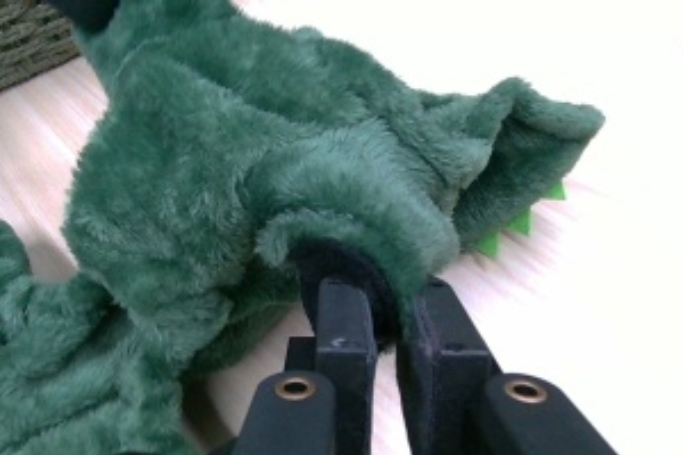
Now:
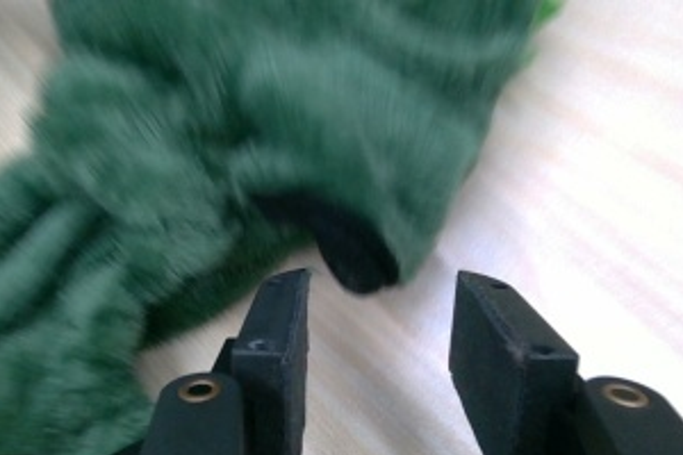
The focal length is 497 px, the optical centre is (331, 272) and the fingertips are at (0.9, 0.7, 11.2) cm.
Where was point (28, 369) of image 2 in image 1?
[105, 433]
